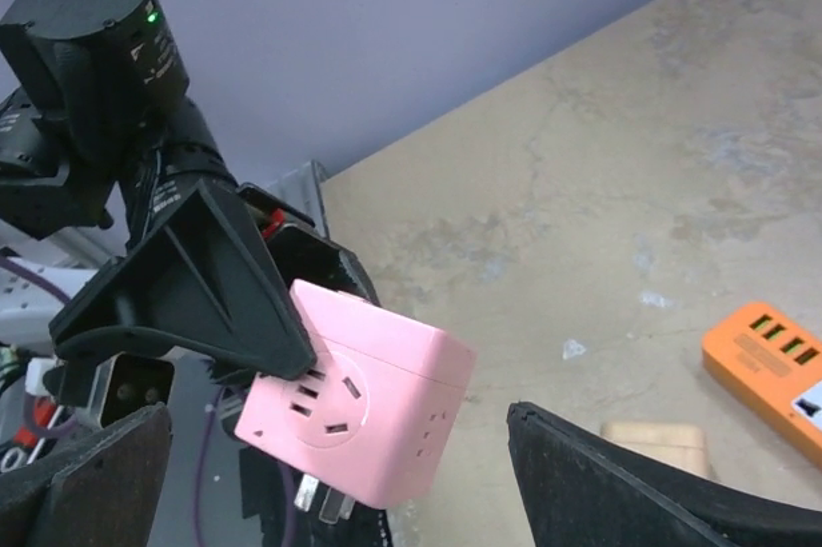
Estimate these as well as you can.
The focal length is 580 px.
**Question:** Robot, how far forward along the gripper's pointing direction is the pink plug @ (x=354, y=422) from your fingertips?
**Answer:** 1.2 cm.

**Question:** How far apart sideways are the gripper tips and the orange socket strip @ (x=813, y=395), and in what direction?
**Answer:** 27.2 cm to the right.

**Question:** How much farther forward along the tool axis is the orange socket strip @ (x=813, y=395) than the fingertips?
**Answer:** 10.2 cm.

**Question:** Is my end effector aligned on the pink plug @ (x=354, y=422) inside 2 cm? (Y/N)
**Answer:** N.

